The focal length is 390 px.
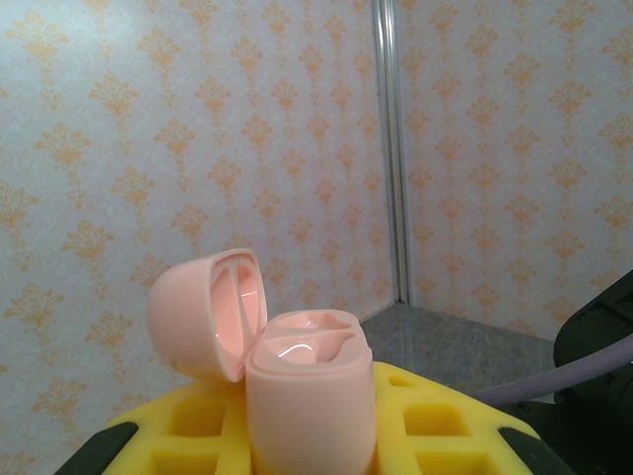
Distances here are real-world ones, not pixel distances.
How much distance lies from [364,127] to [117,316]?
594mm

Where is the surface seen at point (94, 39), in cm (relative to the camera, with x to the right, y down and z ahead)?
(-27.4, -25.1, 48.5)

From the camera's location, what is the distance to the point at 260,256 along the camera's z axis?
68.1cm

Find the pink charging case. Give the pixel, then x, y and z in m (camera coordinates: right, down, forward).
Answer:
(311, 395), at (0.000, 0.022, 0.055)

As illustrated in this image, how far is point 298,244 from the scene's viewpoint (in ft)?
2.423

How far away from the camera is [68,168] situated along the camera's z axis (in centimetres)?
48.0

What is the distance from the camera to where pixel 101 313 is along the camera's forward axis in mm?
519

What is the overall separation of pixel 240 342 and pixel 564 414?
0.205 meters

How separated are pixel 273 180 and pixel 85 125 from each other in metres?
0.300

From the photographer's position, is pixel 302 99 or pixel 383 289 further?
pixel 383 289

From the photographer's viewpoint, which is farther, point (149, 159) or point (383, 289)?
point (383, 289)

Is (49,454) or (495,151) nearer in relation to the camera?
(49,454)

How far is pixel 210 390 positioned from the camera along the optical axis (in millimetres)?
74

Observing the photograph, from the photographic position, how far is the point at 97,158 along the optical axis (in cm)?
50.0

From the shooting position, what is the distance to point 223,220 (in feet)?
2.062

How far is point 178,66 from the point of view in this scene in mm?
559

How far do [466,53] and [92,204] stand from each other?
687 mm

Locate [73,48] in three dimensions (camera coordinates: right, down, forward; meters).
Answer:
(-0.292, -0.232, 0.472)
